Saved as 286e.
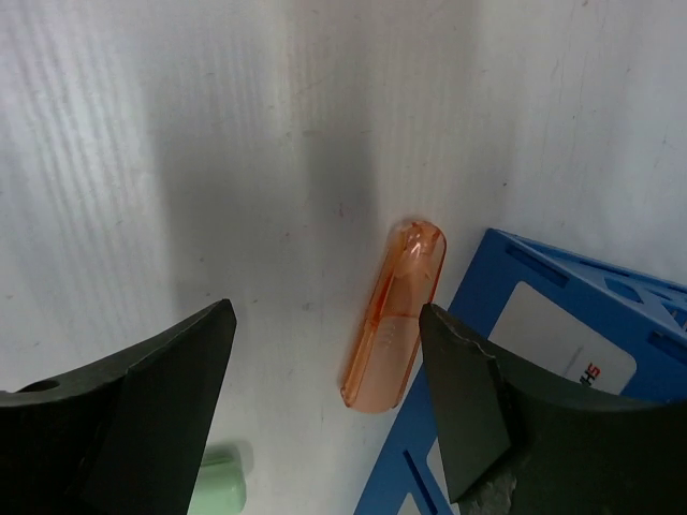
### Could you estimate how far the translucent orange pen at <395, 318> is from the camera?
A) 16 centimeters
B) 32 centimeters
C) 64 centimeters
A)

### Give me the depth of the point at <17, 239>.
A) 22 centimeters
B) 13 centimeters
B)

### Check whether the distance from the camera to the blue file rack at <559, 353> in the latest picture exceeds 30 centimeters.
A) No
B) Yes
A)

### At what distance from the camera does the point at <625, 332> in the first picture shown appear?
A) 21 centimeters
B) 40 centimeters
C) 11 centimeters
C)

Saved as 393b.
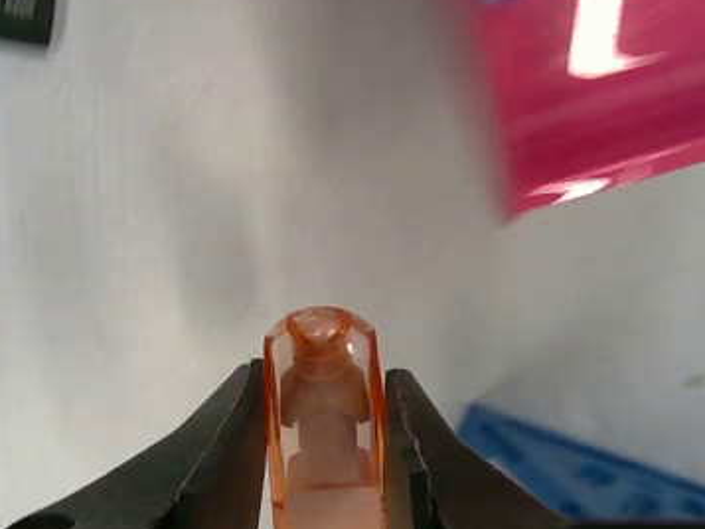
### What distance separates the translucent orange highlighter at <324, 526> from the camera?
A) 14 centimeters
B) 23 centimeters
A)

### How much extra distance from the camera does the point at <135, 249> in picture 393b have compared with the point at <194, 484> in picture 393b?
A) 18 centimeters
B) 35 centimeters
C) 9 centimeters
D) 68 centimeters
A)

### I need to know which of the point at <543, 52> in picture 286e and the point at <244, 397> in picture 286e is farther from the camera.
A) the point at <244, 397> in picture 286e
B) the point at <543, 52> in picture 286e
A)

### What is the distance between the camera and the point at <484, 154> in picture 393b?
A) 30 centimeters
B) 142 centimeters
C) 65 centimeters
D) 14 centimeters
A)

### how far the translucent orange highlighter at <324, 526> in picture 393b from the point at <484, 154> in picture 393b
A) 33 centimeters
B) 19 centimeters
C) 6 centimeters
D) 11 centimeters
B)

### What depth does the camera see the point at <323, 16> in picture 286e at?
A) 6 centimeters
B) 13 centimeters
B)

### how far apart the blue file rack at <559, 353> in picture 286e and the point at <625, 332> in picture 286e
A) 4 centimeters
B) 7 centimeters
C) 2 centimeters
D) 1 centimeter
C)

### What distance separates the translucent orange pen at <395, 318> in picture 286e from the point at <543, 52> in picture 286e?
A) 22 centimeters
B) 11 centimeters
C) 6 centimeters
B)

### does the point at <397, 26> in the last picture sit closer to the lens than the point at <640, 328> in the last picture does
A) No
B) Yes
B)

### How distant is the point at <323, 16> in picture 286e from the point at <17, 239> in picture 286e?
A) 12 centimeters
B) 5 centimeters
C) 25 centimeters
A)

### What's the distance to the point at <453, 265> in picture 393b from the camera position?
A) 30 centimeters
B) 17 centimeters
A)

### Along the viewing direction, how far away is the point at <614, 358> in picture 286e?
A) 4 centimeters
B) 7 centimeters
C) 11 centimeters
C)

